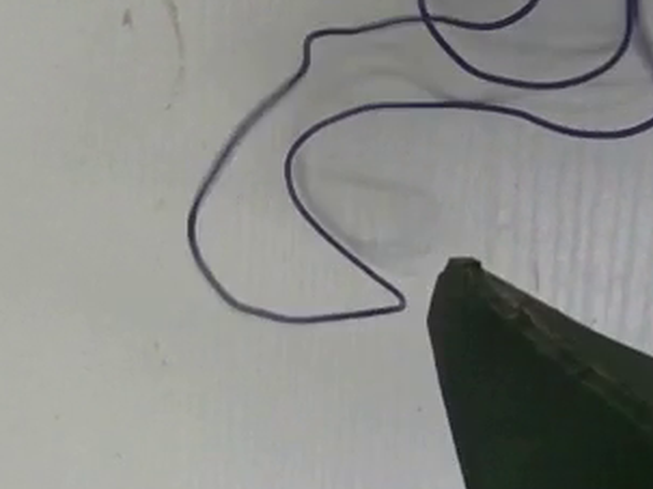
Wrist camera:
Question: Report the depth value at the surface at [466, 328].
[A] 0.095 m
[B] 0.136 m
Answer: [B] 0.136 m

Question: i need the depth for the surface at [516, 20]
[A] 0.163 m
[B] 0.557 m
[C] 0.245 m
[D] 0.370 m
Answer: [C] 0.245 m

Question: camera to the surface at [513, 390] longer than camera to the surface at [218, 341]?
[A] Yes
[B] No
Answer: [B] No

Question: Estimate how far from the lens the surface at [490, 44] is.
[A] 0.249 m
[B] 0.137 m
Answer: [A] 0.249 m

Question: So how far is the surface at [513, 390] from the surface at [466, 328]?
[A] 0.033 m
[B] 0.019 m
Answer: [B] 0.019 m

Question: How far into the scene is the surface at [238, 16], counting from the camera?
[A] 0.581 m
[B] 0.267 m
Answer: [B] 0.267 m

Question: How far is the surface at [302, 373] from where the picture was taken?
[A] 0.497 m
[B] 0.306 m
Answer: [B] 0.306 m

